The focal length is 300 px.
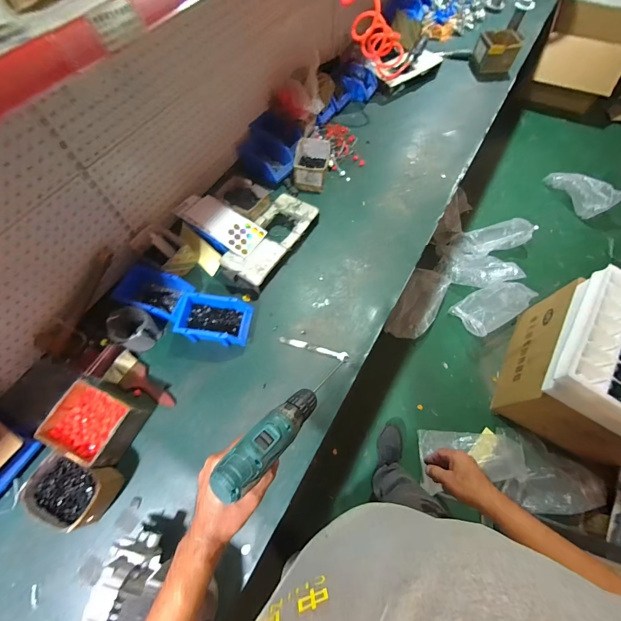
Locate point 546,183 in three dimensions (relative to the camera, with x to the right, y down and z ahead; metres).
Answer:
(1.753, -0.940, 2.242)

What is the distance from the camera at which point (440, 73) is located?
4.616ft

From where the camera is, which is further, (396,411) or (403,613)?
(396,411)

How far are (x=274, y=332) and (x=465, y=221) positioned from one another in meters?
1.710

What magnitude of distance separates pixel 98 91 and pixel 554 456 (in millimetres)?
1989

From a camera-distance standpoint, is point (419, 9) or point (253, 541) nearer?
point (253, 541)

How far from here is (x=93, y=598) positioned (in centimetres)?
52.3

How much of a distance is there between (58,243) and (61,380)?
335 millimetres

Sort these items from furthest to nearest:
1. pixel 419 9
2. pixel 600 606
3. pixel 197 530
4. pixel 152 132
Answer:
1. pixel 419 9
2. pixel 152 132
3. pixel 197 530
4. pixel 600 606

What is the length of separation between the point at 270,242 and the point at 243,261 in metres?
0.102

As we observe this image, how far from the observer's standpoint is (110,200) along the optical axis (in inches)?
29.85

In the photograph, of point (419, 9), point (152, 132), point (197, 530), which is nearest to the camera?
point (197, 530)

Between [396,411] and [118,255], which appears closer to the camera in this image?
[118,255]

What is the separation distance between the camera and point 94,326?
79.6cm

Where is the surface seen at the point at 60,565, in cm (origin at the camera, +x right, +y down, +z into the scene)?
(-51.7, 52.9, 62.4)

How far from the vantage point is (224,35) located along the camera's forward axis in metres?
0.846

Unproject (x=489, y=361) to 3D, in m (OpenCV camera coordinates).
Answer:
(0.927, 0.265, 1.559)

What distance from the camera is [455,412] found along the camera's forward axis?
4.750 ft

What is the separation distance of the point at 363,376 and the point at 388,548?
4.446 feet

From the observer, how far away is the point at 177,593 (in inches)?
12.95

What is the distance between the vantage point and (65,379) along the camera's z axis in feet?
2.487

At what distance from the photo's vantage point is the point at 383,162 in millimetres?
1177

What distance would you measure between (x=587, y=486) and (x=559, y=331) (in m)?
0.631
